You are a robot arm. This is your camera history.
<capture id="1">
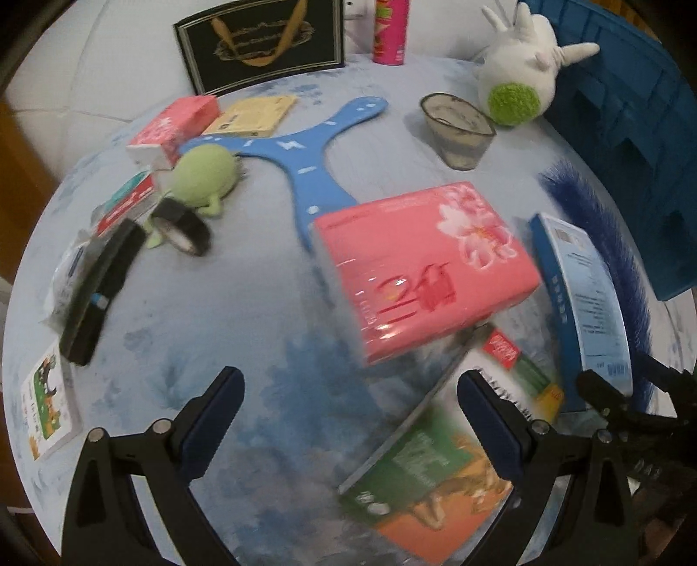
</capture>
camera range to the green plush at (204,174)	18.7 cm
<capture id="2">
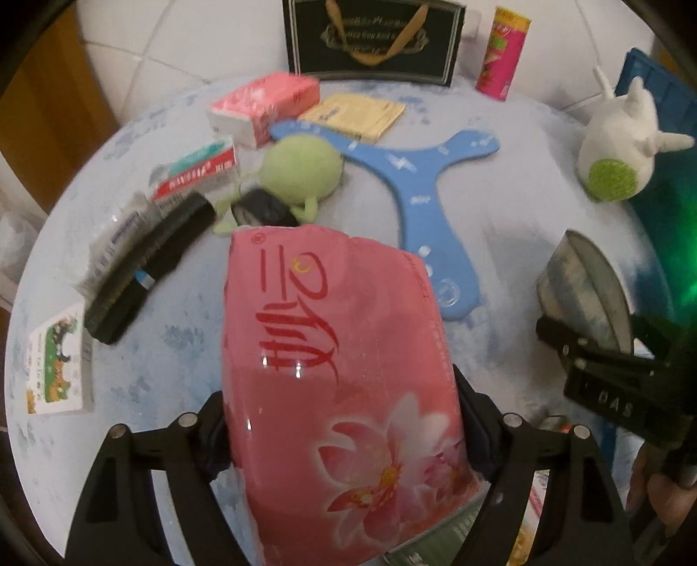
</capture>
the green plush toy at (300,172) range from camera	17.6 cm
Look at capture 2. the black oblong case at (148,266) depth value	16.5 cm
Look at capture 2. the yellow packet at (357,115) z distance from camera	26.1 cm
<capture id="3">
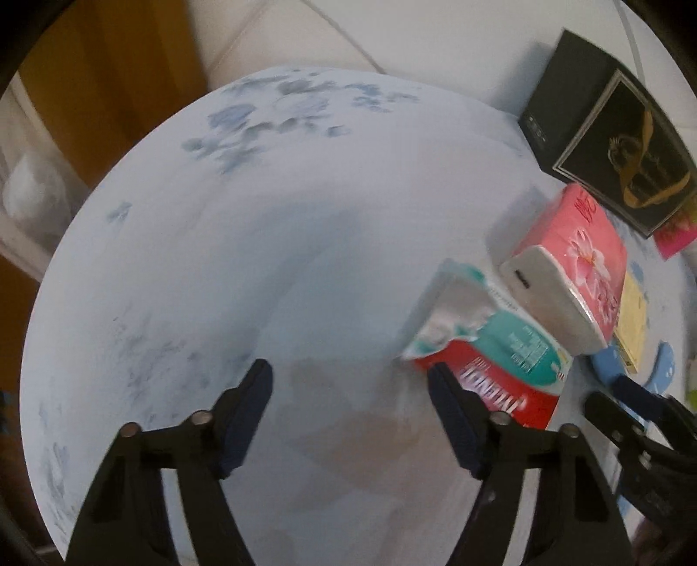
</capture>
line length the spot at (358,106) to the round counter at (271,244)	18.5 cm
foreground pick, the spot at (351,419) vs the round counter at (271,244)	the spot at (351,419)
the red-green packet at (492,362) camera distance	12.6 cm
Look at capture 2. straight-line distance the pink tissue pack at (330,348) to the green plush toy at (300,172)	14.4 cm
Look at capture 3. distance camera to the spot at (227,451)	6.2 cm
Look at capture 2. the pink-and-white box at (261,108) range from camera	21.6 cm
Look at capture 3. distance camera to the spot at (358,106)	23.0 cm
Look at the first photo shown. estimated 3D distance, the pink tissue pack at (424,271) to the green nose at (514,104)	30.0 cm
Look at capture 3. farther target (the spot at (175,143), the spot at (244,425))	the spot at (175,143)
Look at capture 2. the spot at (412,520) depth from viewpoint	6.6 cm
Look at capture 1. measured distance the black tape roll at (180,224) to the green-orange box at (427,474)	22.1 cm
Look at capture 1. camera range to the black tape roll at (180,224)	15.7 cm
